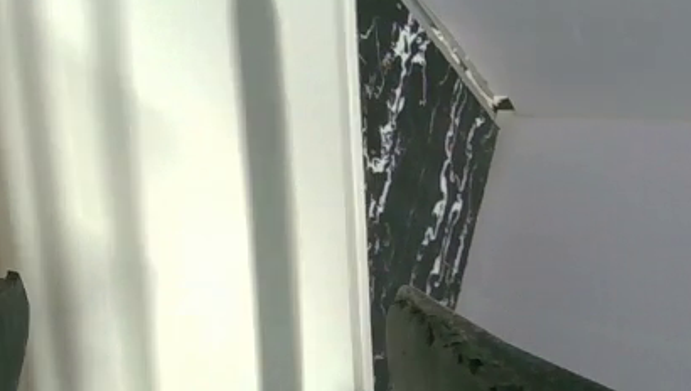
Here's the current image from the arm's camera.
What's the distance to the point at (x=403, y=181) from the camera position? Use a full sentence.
The camera sees the point at (x=403, y=181) at a depth of 726 mm.

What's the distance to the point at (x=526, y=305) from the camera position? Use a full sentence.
The camera sees the point at (x=526, y=305) at a depth of 859 mm.

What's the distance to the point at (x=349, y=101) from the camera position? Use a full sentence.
The camera sees the point at (x=349, y=101) at a depth of 326 mm.

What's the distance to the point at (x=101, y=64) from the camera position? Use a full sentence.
The camera sees the point at (x=101, y=64) at a depth of 177 mm.

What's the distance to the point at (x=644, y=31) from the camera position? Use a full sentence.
The camera sees the point at (x=644, y=31) at a depth of 729 mm.

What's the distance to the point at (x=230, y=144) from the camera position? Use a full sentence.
The camera sees the point at (x=230, y=144) at a depth of 235 mm.

